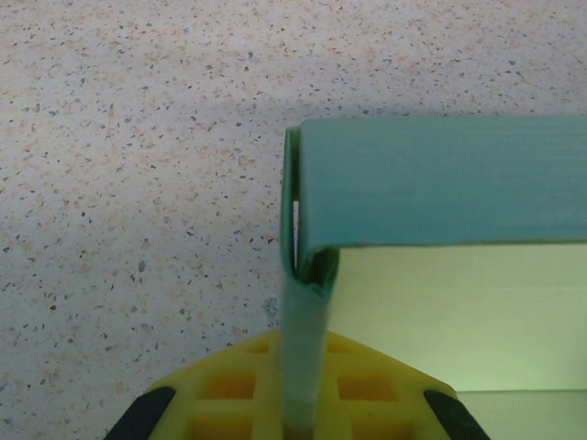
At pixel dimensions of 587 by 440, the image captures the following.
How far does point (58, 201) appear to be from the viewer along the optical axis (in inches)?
6.98

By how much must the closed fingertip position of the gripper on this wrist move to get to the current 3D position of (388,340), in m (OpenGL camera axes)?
(0.029, -0.004, -0.019)

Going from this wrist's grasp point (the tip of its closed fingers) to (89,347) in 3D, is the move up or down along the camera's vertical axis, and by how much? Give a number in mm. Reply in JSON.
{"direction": "down", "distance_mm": 22}

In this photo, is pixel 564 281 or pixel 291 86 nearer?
pixel 564 281

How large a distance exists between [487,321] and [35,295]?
0.184 metres

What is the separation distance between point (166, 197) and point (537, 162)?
0.522 ft

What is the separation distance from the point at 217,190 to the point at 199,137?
0.113ft

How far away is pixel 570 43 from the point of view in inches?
9.50

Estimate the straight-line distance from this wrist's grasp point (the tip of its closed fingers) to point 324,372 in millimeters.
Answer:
27

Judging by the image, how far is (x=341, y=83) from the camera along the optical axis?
0.216m

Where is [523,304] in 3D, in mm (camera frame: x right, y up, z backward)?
(68, -25, -105)

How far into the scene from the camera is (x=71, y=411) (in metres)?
0.145

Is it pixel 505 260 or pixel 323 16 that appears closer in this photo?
pixel 505 260

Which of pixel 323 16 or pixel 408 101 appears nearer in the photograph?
pixel 408 101

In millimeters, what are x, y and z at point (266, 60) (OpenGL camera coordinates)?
(-17, 98, -219)

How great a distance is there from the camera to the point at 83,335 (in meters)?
0.155

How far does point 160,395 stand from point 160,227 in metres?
0.126

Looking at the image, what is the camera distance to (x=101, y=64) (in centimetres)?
21.0

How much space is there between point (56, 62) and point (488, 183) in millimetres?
243

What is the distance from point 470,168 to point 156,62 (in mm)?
205

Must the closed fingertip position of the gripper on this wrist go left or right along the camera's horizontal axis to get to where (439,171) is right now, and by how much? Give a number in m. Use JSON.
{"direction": "right", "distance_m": 0.026}

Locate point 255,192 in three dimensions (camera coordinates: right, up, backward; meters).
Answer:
(-0.020, 0.014, -0.186)

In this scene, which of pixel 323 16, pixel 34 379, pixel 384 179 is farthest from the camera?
pixel 323 16

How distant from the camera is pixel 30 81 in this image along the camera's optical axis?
20.3cm

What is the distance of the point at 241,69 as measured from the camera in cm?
21.5

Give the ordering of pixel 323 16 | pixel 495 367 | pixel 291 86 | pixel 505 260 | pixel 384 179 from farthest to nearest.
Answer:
pixel 323 16
pixel 291 86
pixel 495 367
pixel 505 260
pixel 384 179

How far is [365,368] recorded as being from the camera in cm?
7.0
